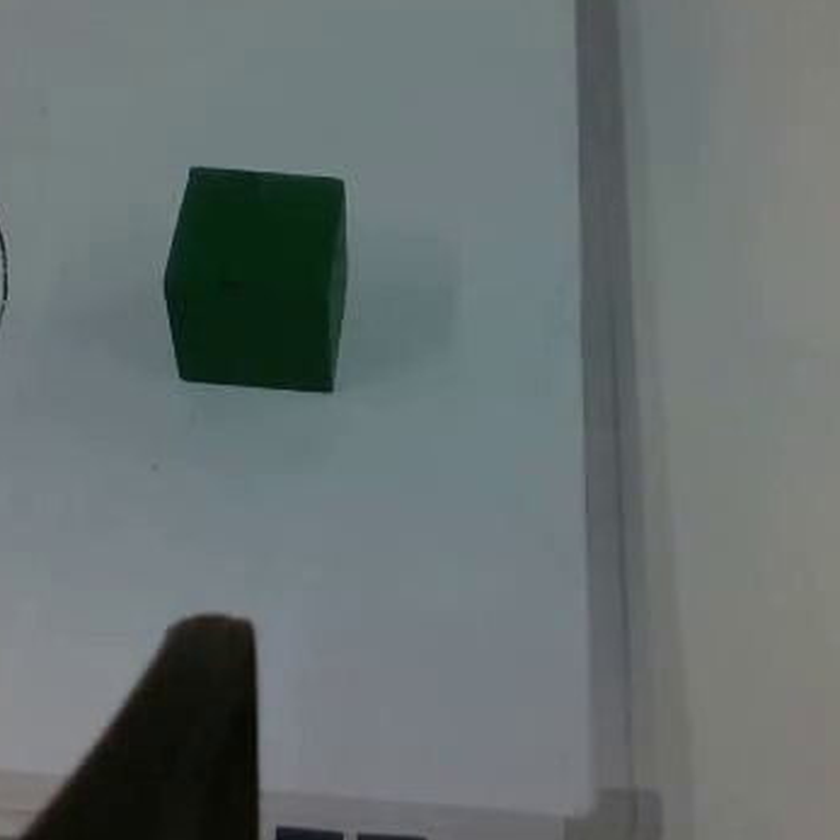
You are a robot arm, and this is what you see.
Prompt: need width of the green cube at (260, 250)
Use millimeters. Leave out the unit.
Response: 54

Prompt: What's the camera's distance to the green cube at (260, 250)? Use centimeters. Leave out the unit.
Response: 43.9

